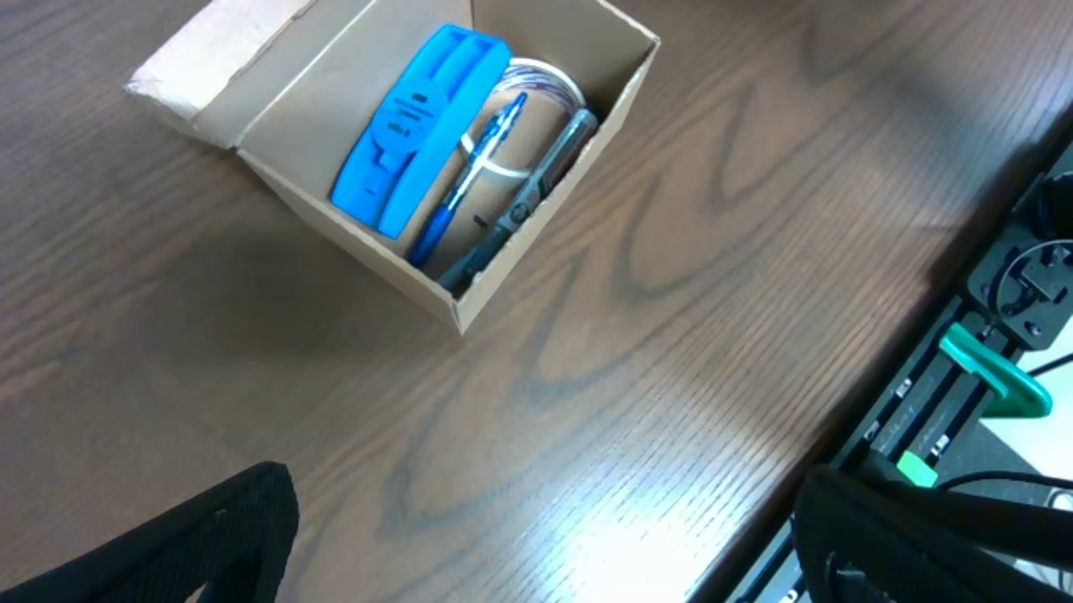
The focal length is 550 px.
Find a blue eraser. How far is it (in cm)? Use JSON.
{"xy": [426, 114], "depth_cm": 33.8}
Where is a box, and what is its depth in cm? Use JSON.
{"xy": [295, 89], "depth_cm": 27.5}
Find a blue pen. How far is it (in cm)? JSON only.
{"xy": [497, 128], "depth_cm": 36.6}
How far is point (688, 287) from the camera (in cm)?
37.7
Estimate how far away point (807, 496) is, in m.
0.092
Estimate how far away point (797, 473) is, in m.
0.355
